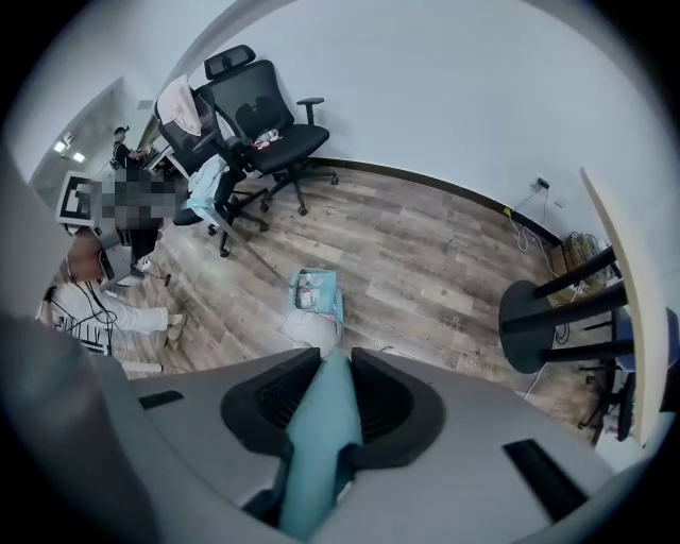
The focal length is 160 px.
the spot at (429, 146) distance from lens: 81.8 cm
the spot at (322, 203) distance from lens: 116.7 cm
the spot at (319, 203) distance from lens: 117.2 cm
the spot at (334, 219) distance from lens: 108.6 cm
the spot at (474, 192) distance from lens: 91.6 cm
the spot at (235, 328) distance from lens: 87.5 cm
the spot at (222, 284) depth: 102.1 cm
the spot at (319, 203) to the spot at (222, 284) dist: 95.0 cm
